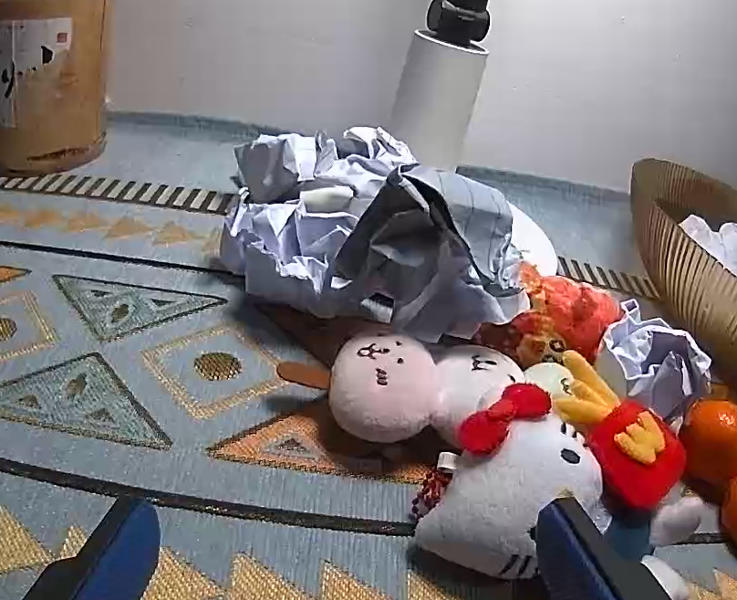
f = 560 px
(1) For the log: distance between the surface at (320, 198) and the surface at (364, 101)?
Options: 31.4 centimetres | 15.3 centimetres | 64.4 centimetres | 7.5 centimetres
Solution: 15.3 centimetres
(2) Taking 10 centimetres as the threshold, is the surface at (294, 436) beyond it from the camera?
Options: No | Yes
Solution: Yes
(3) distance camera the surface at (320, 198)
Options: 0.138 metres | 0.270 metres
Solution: 0.270 metres
